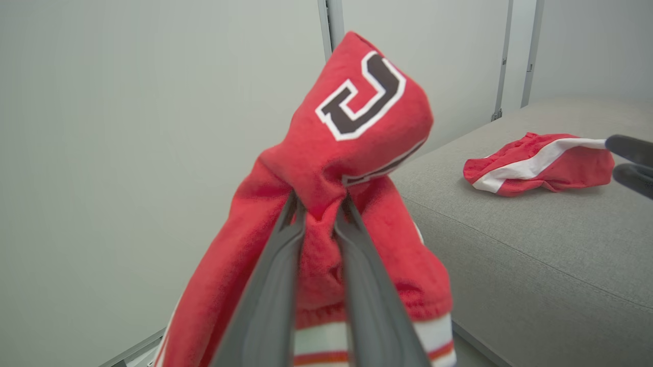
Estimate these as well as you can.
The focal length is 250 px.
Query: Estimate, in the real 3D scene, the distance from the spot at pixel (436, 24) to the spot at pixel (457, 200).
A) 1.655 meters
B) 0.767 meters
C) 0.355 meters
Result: B
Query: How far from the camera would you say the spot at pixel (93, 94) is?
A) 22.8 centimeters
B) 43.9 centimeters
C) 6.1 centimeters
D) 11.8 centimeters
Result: B
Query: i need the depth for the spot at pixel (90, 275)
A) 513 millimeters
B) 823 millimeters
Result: A
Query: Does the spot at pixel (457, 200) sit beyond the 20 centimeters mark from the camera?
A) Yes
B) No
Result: A
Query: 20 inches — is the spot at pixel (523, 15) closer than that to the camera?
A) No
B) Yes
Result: A
